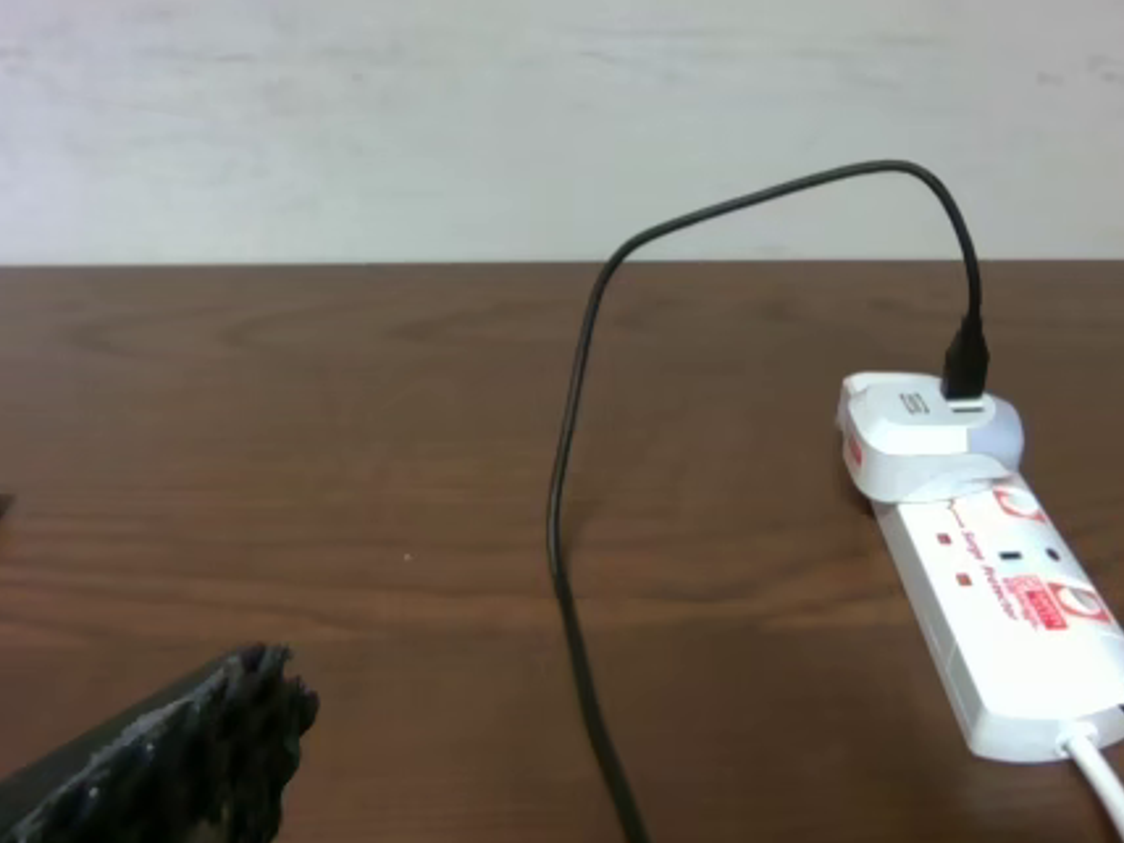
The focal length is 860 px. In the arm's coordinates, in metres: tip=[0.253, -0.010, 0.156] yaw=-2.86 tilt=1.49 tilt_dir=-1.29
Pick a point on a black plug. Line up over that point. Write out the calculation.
Black plug: pixel (970, 355)
Spot straight below the gripper: below the image
Offset right in the image ~ 0.111 m
Offset up in the image ~ 0.241 m
Image right, in the arm's axes = (cos(yaw), sin(yaw)) = (cos(-2.86), sin(-2.86)) = (-0.961, -0.278)
Image up, in the arm's axes = (-sin(yaw), cos(yaw)) = (0.278, -0.961)
Move = offset right * image right + offset up * image up = 0.111 * (-0.961, -0.278) + 0.241 * (0.278, -0.961) = (-0.040, -0.262) m
New position = tip + move = (0.253, -0.010) + (-0.040, -0.262) = (0.213, -0.272) m
Distance to move = sqrt((-0.040)**2 + (-0.262)**2) = 0.265 m
Already lined up (within 0.02 m)? 0.265 >= 0.02, so no
